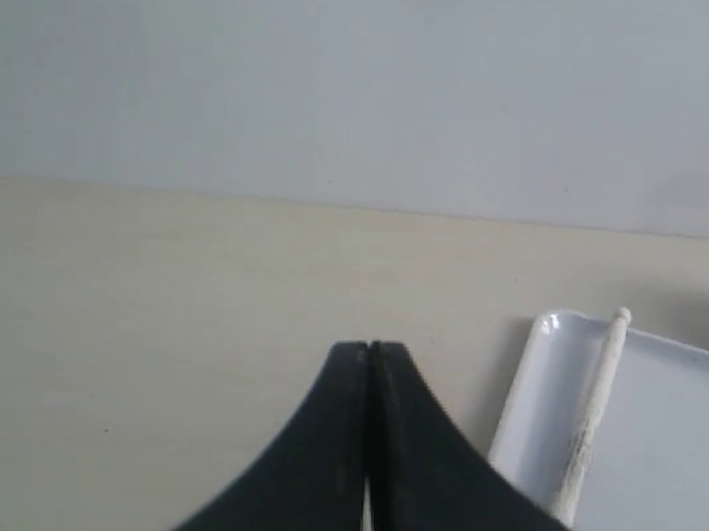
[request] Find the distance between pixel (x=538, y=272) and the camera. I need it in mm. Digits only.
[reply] 615
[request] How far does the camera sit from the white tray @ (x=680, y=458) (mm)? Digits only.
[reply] 421
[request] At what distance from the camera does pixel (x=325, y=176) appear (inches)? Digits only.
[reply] 27.0
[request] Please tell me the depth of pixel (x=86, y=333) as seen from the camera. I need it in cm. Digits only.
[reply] 48.3
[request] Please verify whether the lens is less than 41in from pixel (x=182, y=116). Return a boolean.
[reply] true
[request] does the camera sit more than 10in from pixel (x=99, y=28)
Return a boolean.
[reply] true
